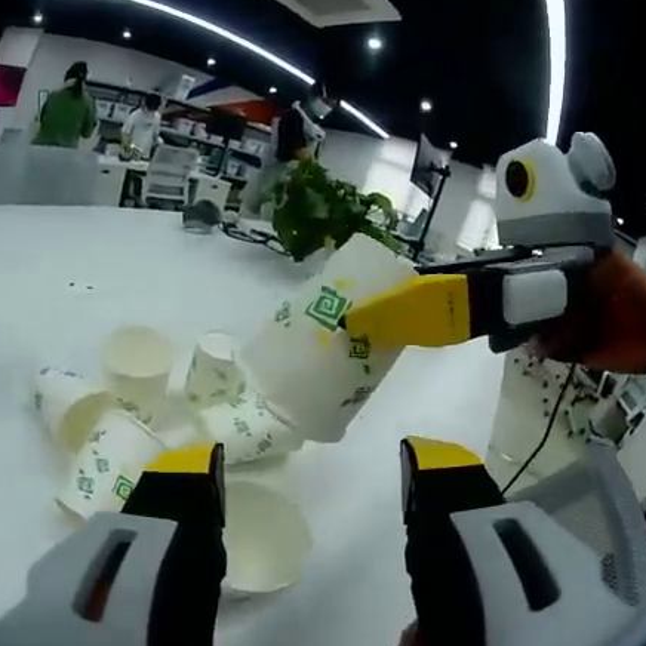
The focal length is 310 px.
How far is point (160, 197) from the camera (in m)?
2.591
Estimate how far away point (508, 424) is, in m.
2.135
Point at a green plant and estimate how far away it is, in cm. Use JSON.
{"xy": [322, 209], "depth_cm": 72.7}
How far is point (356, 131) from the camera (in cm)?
562.9
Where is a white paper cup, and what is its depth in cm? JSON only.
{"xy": [138, 353], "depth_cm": 24.2}
